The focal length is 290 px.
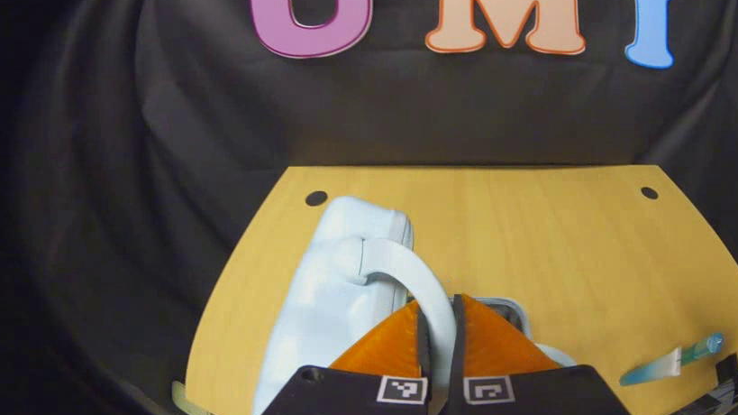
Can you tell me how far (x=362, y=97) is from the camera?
0.573 meters

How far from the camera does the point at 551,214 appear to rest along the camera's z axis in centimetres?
49.7

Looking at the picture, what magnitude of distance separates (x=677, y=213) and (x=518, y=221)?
1.421 ft

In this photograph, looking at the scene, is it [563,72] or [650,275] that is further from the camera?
[563,72]

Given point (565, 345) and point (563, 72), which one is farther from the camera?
point (563, 72)

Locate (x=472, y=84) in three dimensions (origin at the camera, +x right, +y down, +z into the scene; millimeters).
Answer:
(198, -281, 501)

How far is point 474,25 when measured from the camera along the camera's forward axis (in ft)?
1.333

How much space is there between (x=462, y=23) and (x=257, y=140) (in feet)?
1.919

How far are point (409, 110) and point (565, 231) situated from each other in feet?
1.413

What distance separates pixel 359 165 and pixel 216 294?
488 millimetres

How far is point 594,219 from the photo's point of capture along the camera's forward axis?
45.6 centimetres

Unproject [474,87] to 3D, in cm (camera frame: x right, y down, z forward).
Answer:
(20.3, -27.7, 50.5)

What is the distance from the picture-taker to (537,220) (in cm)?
49.6

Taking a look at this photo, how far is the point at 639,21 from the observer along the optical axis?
10.70 inches

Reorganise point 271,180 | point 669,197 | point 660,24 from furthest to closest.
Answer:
point 271,180 → point 669,197 → point 660,24

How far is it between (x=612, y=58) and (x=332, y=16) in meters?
0.597

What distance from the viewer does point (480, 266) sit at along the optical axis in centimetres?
45.1

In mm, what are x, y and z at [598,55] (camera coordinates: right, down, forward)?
(457, -361, 375)

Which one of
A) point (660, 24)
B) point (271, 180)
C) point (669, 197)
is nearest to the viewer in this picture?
point (660, 24)

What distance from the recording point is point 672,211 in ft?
1.285

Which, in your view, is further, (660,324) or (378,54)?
(378,54)

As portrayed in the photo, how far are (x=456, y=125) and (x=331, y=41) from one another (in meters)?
0.338

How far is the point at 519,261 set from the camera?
0.438 m
